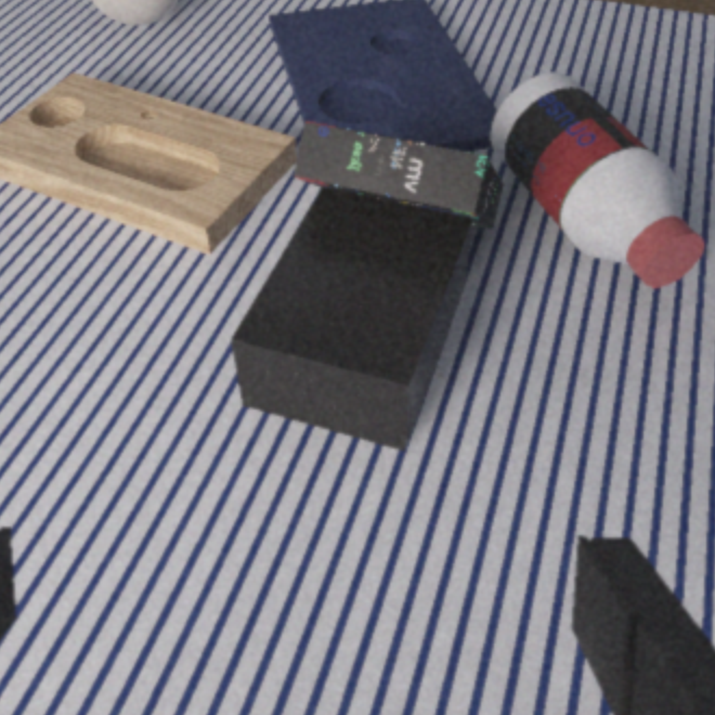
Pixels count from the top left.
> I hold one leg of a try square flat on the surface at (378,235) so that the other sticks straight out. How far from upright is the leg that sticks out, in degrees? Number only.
0
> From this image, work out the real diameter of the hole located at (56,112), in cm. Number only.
3.1
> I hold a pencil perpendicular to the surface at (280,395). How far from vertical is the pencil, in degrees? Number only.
90
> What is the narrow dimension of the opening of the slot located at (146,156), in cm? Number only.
3.8
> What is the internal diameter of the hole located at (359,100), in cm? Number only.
4.8
